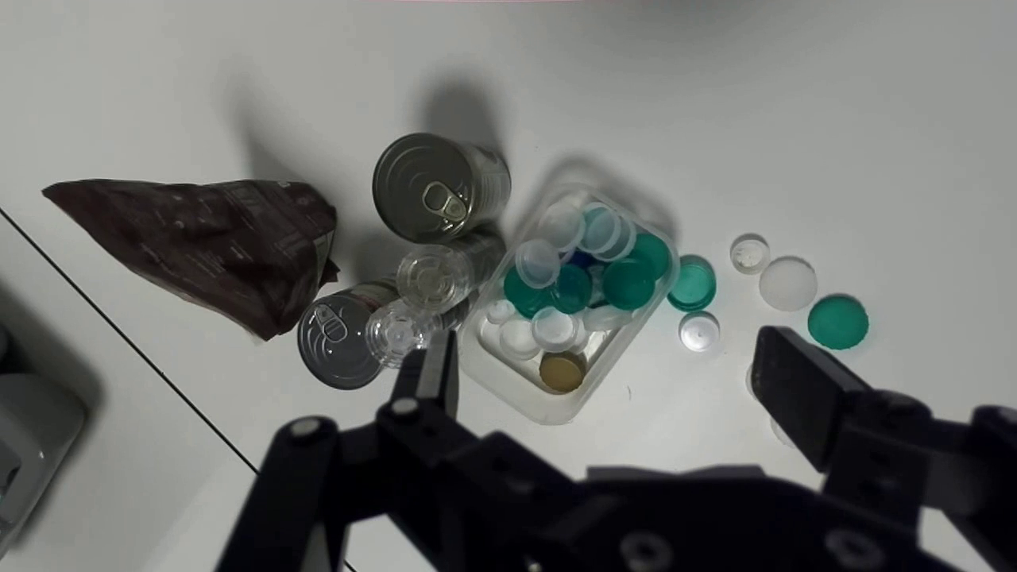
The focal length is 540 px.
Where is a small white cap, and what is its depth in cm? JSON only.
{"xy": [697, 328], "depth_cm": 44.2}
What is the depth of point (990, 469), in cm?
10.2
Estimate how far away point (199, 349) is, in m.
0.58
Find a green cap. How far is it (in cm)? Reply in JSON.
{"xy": [838, 318], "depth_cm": 41.3}
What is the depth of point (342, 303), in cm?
41.0
